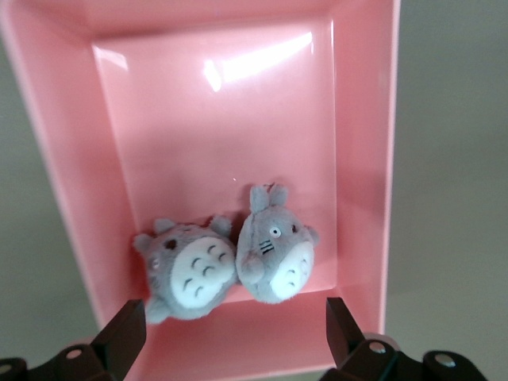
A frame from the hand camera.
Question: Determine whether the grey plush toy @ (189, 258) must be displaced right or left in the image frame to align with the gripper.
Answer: Right

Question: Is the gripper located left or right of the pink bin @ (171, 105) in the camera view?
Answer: Right

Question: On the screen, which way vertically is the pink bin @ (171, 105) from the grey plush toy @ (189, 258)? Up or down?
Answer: Up

